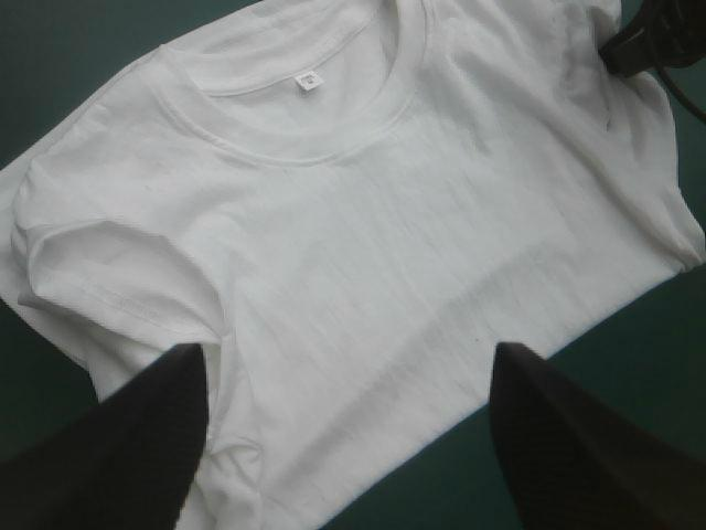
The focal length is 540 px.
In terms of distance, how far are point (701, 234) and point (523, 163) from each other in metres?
0.142

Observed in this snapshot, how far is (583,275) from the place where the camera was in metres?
0.384

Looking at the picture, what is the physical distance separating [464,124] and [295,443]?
0.239 meters

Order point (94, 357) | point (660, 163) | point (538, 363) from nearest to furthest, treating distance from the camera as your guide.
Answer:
point (538, 363)
point (94, 357)
point (660, 163)

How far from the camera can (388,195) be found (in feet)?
1.197

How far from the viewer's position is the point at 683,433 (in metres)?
0.386

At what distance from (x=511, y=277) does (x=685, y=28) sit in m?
0.197

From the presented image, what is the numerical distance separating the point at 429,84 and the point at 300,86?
0.091 meters

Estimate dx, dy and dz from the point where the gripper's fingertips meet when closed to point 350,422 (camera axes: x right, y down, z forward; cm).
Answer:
(-0.1, 8.0, 21.1)

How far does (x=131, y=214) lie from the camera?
32.2 cm

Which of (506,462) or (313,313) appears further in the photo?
(313,313)

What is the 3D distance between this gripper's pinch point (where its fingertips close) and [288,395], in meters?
0.217

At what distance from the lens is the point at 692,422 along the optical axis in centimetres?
38.9

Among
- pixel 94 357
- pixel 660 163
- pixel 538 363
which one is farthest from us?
pixel 660 163

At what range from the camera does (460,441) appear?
348 millimetres

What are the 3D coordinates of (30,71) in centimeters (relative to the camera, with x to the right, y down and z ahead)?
(-19.0, -10.0, 32.9)

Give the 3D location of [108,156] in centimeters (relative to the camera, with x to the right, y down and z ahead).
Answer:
(-14.3, -4.9, 32.8)

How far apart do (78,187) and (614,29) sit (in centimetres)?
38.2

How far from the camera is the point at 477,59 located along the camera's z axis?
1.289 ft

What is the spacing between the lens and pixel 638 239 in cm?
39.7

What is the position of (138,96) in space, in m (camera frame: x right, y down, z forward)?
(-0.130, -0.087, 0.339)

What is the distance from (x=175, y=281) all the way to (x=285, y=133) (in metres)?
0.121

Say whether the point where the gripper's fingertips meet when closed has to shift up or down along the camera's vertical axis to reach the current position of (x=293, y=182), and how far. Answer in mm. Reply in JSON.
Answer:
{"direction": "up", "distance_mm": 67}

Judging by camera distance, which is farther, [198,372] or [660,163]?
[660,163]

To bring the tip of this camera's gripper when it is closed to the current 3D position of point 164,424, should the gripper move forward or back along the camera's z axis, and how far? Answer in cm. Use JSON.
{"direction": "back", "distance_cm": 2.5}

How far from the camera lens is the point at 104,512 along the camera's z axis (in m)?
0.073
